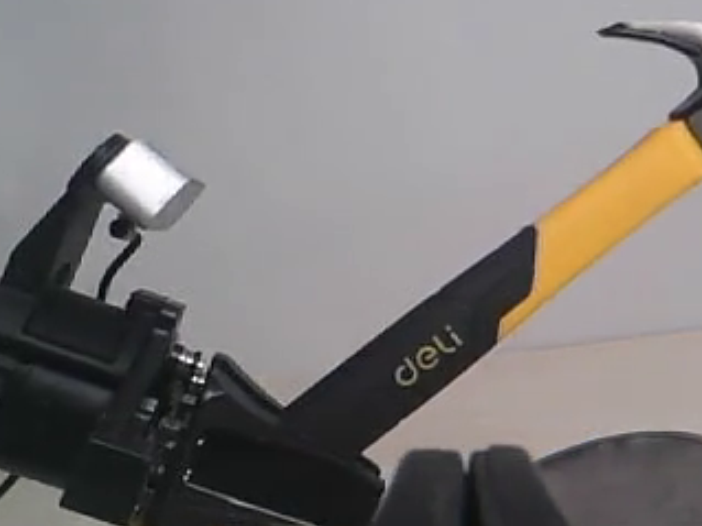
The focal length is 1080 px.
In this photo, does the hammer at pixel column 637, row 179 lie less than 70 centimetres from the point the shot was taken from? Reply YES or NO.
YES
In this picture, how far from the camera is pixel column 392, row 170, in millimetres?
942
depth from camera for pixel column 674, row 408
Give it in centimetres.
71.1
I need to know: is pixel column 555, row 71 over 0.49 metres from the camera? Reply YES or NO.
YES
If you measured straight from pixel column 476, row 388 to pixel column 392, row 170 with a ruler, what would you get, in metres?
0.201
